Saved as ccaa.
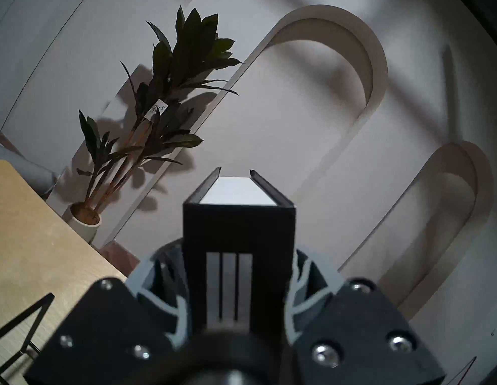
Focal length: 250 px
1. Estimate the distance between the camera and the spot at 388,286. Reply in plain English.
In this image, the depth of the spot at 388,286 is roughly 1.85 m.
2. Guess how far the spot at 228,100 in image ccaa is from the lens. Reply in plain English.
From the lens, the spot at 228,100 in image ccaa is about 1.58 m away.
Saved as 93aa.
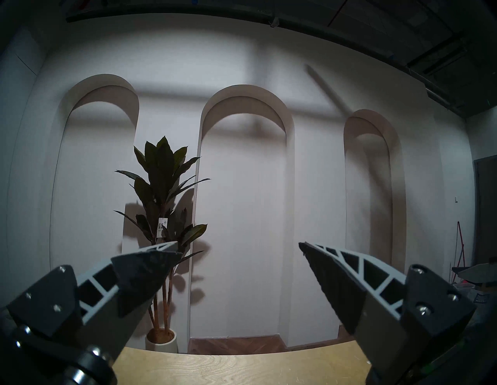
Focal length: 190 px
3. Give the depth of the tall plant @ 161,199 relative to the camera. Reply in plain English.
The depth of the tall plant @ 161,199 is 1.18 m.
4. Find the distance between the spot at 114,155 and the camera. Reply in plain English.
From the viewpoint of this photo, the spot at 114,155 is 1.49 m away.
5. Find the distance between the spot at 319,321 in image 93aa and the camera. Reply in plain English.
The spot at 319,321 in image 93aa appears at a camera distance of 1.46 m.
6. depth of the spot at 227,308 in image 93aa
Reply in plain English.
The scene depth at the spot at 227,308 in image 93aa is 1.53 m.
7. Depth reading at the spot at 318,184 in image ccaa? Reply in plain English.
The estimated depth of the spot at 318,184 in image ccaa from the camera is 1.50 m.
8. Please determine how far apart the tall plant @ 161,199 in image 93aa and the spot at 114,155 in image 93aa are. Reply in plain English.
The estimated distance from the spot at 114,155 in image 93aa to the tall plant @ 161,199 in image 93aa is 0.74 m.
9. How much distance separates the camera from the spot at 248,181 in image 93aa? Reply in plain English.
Relative to the camera, the spot at 248,181 in image 93aa sits at a depth of 1.68 m.
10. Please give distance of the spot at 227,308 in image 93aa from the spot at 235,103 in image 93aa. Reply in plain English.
Taking depth into account, the spot at 227,308 in image 93aa and the spot at 235,103 in image 93aa are 1.84 m apart.
